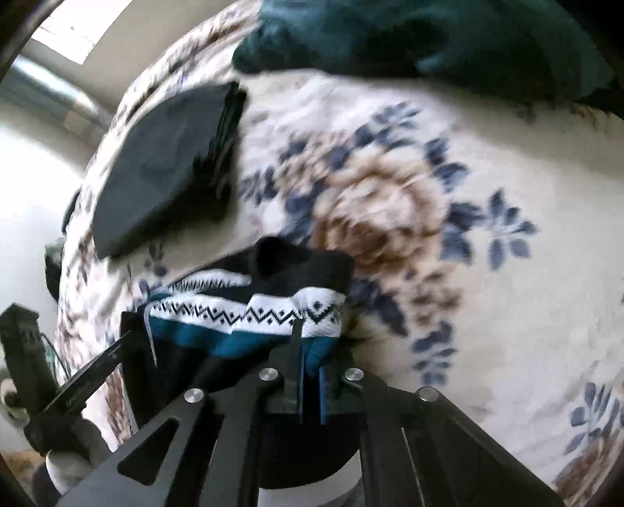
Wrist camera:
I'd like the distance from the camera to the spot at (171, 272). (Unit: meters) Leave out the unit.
0.254

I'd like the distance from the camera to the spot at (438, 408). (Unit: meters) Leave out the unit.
0.061

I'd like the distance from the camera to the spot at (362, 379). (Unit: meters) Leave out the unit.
0.078

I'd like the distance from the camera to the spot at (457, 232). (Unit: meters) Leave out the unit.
0.148

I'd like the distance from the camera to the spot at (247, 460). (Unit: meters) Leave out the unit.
0.043

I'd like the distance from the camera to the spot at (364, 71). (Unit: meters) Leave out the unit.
0.194

